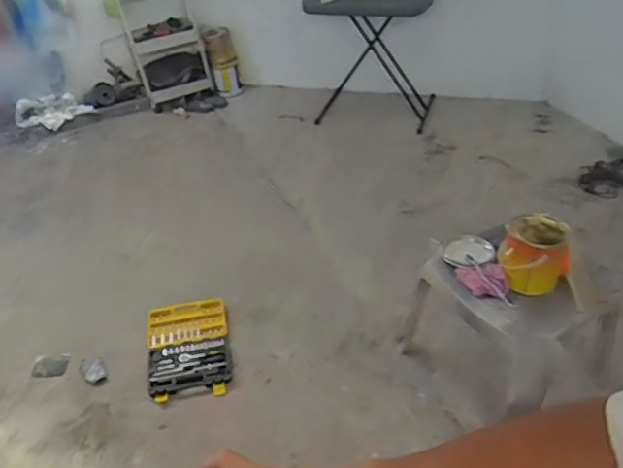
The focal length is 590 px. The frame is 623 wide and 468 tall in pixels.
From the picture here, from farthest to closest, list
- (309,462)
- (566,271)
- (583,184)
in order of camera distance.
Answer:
1. (583,184)
2. (309,462)
3. (566,271)

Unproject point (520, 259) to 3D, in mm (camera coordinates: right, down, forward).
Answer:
(556, 68, 1581)

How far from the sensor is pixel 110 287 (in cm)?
229.7

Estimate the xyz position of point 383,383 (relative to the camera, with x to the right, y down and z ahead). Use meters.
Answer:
(0.232, 0.478, 1.907)

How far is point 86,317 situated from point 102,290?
0.375ft

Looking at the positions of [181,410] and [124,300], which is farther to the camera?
[124,300]

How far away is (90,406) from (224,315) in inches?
22.41

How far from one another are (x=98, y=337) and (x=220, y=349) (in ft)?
1.57

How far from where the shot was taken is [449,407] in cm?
188.1

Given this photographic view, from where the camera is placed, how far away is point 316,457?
1719mm

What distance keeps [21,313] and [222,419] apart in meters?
0.94

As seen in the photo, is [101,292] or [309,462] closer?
[309,462]

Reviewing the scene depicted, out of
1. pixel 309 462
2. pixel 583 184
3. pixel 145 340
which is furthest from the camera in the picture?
pixel 583 184

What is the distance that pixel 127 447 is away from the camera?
1781mm

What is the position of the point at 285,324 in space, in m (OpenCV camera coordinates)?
(-0.093, 0.329, 2.158)

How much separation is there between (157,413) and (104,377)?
1.010 feet

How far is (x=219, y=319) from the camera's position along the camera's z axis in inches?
88.22

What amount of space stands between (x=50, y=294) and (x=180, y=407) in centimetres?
76.6

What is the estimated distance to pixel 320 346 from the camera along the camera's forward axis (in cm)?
205.0

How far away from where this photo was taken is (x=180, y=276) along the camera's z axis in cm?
232.6

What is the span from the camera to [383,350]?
206.9 cm

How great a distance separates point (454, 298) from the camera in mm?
1633
